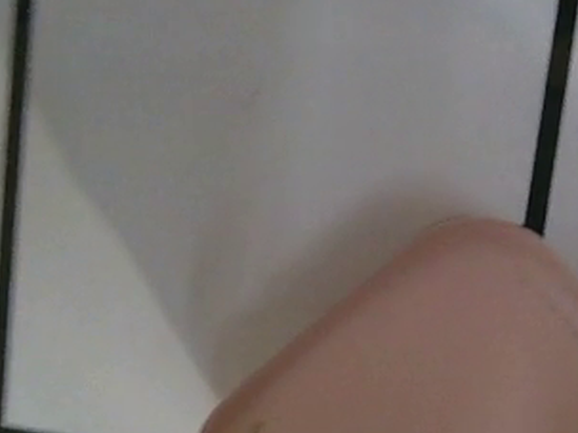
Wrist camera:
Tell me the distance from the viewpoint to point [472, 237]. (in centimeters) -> Approx. 10.9 cm.
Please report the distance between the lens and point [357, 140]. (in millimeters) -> Approx. 140 mm.
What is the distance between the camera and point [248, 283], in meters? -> Approx. 0.145 m.
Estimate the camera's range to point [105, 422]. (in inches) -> Approx. 6.0 in.
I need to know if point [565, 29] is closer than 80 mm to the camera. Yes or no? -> No.
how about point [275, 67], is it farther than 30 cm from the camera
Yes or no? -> No.
